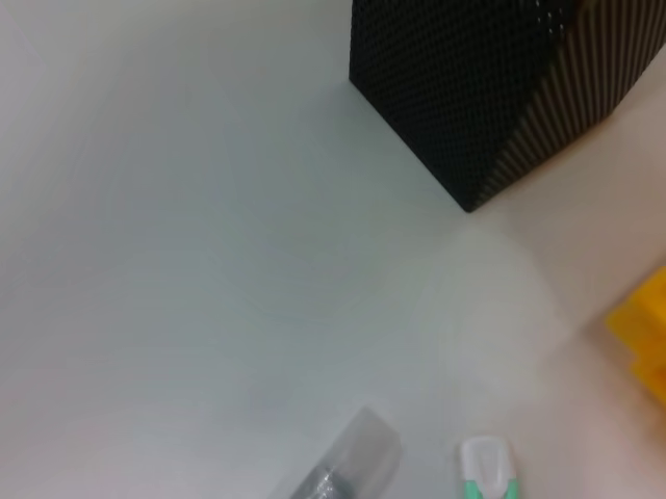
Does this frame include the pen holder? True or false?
true

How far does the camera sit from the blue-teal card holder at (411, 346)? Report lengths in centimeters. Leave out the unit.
not found

